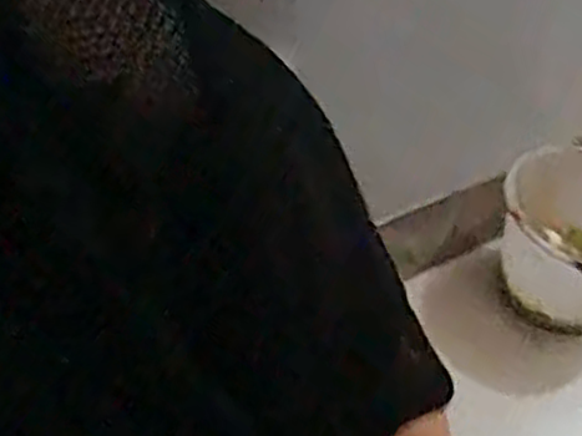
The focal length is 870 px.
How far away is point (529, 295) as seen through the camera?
1.644m

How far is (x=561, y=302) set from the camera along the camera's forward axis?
1590mm

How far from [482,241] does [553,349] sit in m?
0.271

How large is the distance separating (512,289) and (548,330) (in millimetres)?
122

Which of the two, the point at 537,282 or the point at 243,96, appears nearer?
the point at 243,96

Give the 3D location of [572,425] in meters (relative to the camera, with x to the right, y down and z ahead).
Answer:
(0.504, 0.371, 1.551)

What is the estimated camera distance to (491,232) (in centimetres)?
163.8

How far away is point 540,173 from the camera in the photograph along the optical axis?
5.709 feet

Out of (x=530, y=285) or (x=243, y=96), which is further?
(x=530, y=285)

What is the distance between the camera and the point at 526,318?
1695 mm

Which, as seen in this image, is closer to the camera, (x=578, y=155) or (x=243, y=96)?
(x=243, y=96)

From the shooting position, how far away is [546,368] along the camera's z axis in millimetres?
1720

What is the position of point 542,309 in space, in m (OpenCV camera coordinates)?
(0.476, 0.173, 1.637)

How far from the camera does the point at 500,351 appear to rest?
5.746 feet

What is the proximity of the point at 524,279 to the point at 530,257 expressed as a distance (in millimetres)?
64

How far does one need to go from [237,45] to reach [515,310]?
1.447 meters

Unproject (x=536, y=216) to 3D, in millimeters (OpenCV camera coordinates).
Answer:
(504, -4, 1772)

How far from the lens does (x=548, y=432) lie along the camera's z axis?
1589 mm

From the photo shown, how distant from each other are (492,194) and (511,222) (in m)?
0.064

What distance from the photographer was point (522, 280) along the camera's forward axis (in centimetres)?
163.1

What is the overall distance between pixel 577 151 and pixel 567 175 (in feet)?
0.217
